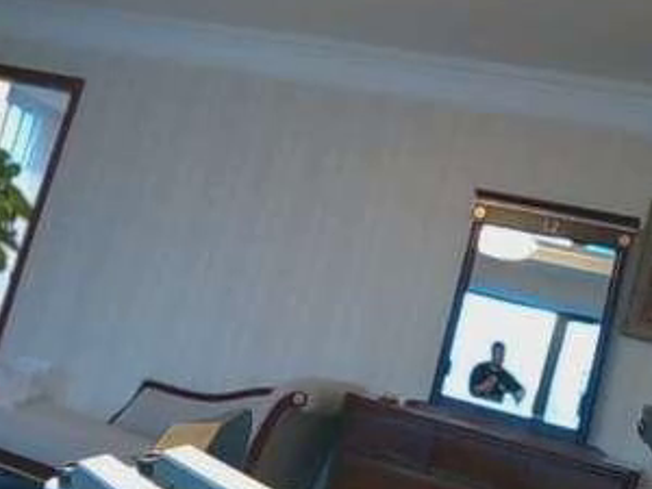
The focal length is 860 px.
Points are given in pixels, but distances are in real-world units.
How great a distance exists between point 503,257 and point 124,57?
2.38 meters

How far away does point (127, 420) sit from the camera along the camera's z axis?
419.3 cm

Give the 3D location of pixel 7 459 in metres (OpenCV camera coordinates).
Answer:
(-1.296, 0.879, 3.634)

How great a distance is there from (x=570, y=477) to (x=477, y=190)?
136.0 cm

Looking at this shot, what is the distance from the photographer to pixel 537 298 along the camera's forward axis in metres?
3.66

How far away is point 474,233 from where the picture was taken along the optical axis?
3812 mm

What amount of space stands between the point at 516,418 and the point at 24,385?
2.25m

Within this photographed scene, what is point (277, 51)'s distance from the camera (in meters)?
4.41

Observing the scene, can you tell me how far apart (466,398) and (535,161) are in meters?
1.11

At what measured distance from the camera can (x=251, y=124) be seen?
14.357 feet

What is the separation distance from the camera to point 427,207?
3955 mm

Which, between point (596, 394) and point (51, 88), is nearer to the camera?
point (596, 394)

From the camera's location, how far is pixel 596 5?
3.07 meters

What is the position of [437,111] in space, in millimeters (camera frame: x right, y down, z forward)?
(533, -633, 4029)

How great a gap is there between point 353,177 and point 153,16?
1.50m

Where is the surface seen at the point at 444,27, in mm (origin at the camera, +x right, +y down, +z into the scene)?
(518, -952, 3692)

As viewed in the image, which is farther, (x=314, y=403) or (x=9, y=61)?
(x=9, y=61)

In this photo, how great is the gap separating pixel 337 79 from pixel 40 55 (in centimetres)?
182.7

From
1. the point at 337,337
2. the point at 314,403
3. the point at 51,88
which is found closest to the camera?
the point at 314,403

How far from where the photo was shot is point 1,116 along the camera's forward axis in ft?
17.14

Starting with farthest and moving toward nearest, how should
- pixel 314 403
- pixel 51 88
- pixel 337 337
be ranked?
1. pixel 51 88
2. pixel 337 337
3. pixel 314 403

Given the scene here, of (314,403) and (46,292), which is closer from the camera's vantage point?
(314,403)

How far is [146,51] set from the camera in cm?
470.2
